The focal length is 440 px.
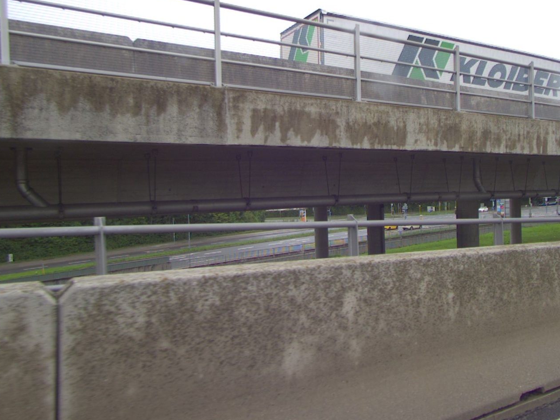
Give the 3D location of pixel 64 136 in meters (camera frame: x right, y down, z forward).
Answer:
(-2.22, -0.73, 4.52)

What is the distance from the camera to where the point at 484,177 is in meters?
13.4

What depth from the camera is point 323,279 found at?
1504 inches

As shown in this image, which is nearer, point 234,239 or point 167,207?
point 167,207

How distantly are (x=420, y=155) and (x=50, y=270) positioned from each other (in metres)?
47.0

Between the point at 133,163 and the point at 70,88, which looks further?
the point at 133,163

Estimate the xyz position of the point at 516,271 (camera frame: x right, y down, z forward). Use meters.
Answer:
(1.85, 0.46, 3.40)

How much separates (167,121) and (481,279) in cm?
367

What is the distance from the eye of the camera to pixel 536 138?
867 centimetres

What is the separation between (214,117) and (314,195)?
3675 millimetres

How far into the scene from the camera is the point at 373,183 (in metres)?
11.3

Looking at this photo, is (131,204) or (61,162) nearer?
(131,204)

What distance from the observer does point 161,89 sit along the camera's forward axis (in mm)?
4986

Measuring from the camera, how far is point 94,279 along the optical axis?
164 ft

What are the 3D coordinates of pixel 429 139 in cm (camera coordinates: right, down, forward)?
(250, -114, 720)

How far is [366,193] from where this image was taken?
9323mm

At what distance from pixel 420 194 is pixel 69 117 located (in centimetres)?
778

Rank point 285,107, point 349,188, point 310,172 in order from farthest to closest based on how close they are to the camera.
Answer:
point 349,188 → point 310,172 → point 285,107

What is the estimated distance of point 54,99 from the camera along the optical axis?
4445mm

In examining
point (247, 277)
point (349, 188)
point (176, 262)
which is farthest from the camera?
point (176, 262)

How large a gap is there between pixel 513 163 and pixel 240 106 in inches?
458

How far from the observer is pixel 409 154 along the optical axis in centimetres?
993

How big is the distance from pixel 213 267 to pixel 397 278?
83.3ft
